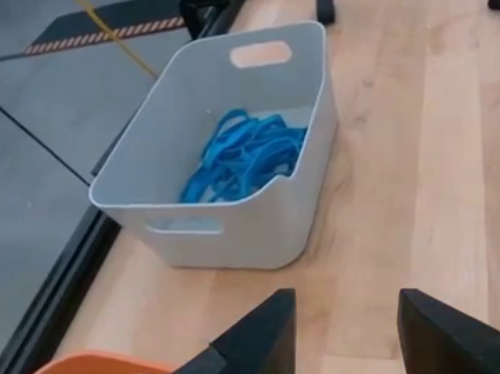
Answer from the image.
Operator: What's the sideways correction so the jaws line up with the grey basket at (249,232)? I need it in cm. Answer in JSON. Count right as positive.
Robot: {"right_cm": -4.9}
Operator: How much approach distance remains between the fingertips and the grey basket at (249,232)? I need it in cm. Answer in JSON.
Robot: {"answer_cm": 17.0}
